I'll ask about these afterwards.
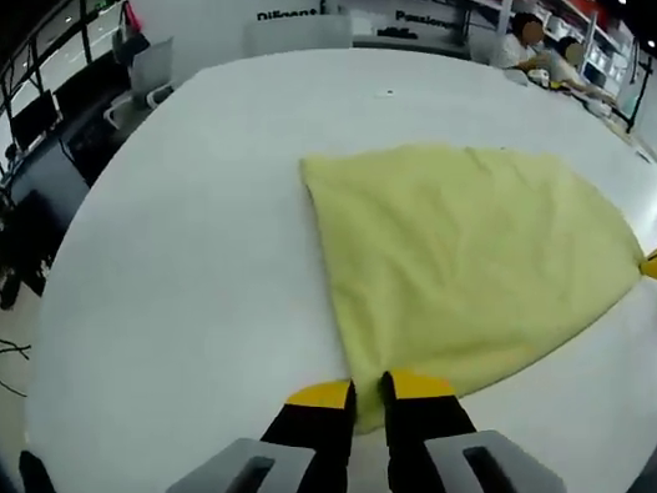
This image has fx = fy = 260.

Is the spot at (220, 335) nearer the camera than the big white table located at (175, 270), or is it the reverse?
The spot at (220, 335)

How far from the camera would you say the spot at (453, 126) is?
0.302 meters

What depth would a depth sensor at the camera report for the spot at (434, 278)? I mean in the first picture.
0.143 meters

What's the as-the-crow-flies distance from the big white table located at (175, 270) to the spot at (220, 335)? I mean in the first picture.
0.067 meters

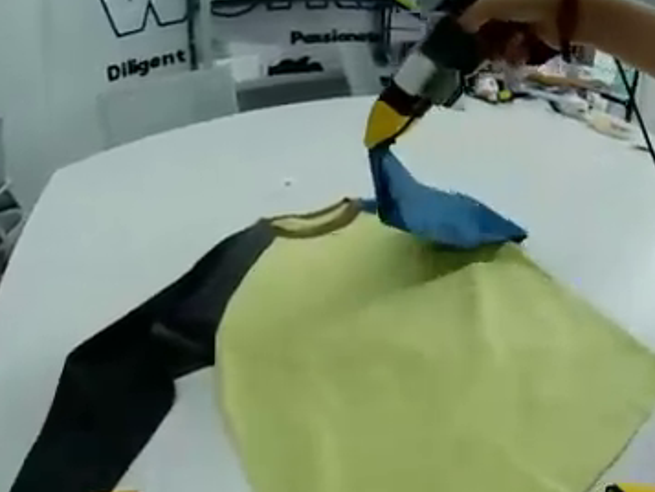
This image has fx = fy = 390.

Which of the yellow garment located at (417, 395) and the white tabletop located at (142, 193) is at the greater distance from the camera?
The white tabletop

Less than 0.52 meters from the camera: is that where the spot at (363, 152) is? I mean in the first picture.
Yep

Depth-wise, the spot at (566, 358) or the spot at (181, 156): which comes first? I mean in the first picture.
The spot at (566, 358)

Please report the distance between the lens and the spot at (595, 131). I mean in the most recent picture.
1.121 meters

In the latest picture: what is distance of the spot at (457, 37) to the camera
0.244 meters

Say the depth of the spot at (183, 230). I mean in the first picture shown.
0.195 meters

